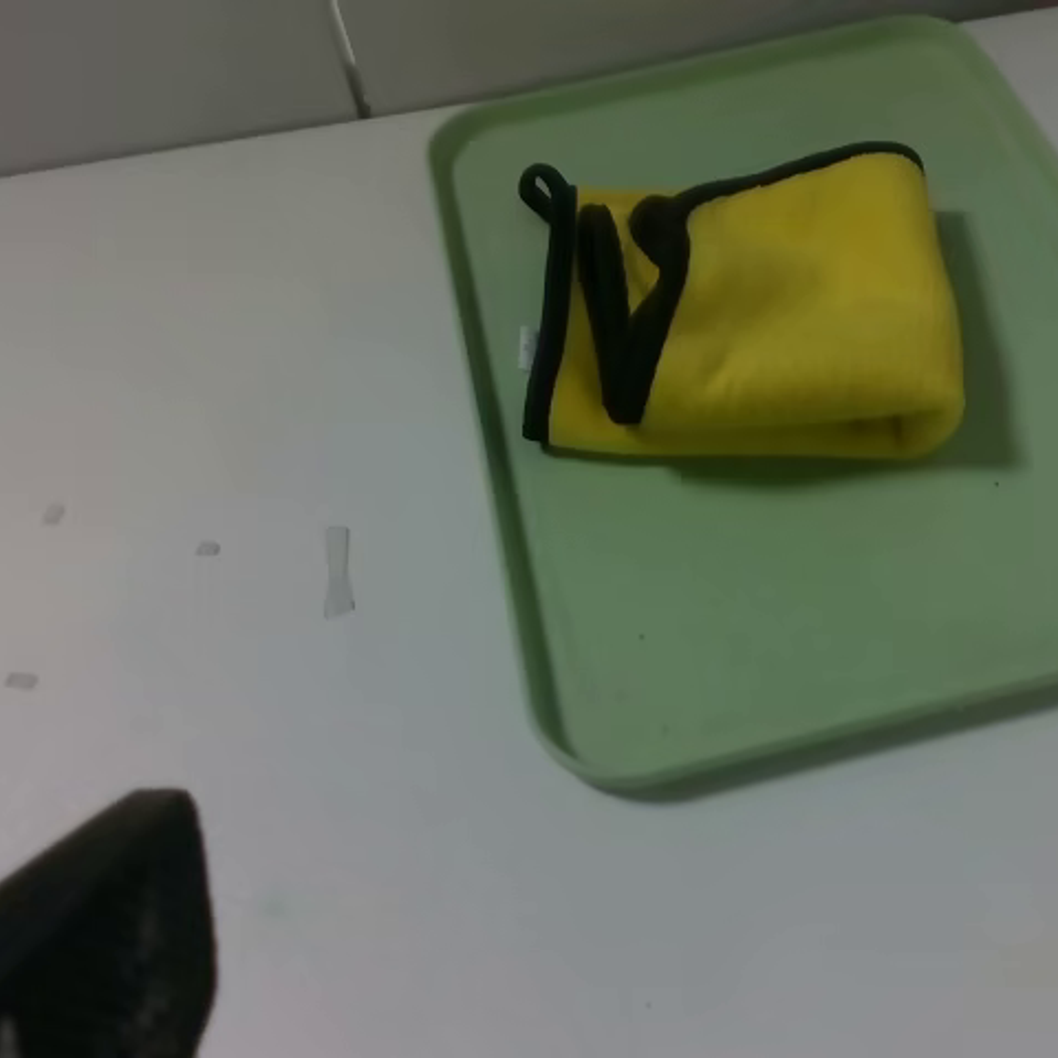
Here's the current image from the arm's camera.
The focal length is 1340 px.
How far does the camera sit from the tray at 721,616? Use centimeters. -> 46.2
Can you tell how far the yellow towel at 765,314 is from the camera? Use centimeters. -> 49.1
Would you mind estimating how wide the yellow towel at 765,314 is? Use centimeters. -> 15.2
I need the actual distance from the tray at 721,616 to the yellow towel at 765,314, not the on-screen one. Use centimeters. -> 11.4
